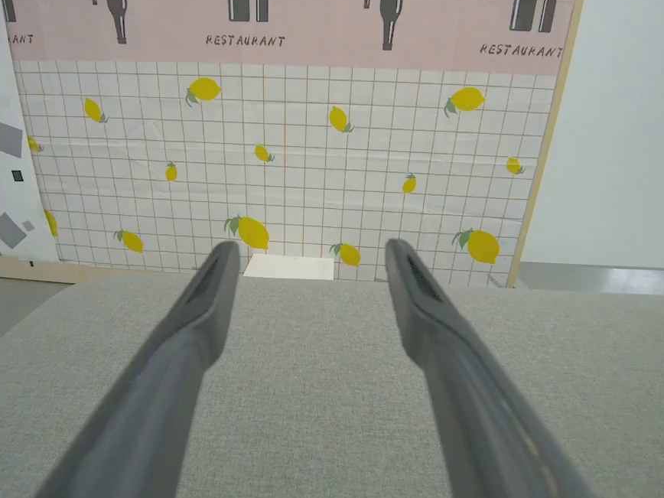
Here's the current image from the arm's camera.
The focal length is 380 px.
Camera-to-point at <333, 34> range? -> 75.7 centimetres
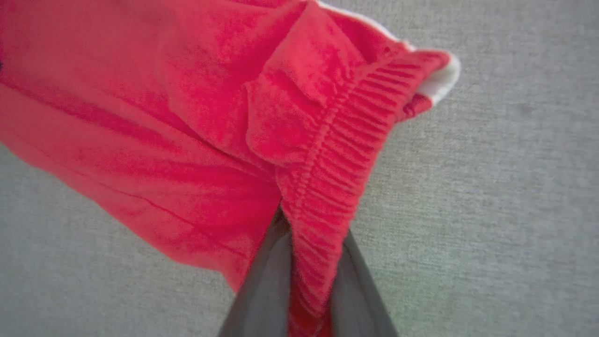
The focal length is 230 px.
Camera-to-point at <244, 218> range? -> 11.0 centimetres
